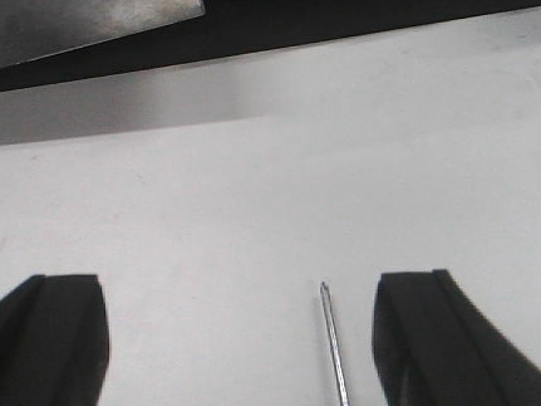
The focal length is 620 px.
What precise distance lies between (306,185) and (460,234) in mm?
123

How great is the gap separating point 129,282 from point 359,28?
1.172 feet

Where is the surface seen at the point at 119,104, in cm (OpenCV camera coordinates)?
(-14.6, -9.5, 59.0)

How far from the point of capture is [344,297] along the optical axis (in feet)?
1.46

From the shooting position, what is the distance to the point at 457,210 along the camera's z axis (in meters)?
0.49

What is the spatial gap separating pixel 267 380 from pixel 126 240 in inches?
6.24

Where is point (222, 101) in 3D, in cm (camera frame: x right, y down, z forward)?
(-4.5, -9.7, 58.5)

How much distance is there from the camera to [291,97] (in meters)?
0.58

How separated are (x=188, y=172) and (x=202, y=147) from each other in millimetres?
31

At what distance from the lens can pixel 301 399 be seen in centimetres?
40.0

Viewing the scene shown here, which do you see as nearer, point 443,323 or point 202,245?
point 443,323

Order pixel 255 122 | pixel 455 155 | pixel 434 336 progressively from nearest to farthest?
1. pixel 434 336
2. pixel 455 155
3. pixel 255 122

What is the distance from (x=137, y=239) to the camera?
19.10 inches

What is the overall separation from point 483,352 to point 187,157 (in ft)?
1.52

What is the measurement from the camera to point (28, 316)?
0.320 feet

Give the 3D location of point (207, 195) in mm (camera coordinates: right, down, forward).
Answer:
(-52, -6, 509)

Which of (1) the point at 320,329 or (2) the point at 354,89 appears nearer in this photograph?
(1) the point at 320,329

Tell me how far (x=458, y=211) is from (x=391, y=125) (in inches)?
4.16

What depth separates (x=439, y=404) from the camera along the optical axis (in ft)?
0.27

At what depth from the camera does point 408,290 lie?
4.12 inches

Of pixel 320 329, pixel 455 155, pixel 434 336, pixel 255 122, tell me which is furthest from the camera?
pixel 255 122

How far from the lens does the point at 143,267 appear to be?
46.8 cm

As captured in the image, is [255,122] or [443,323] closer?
[443,323]
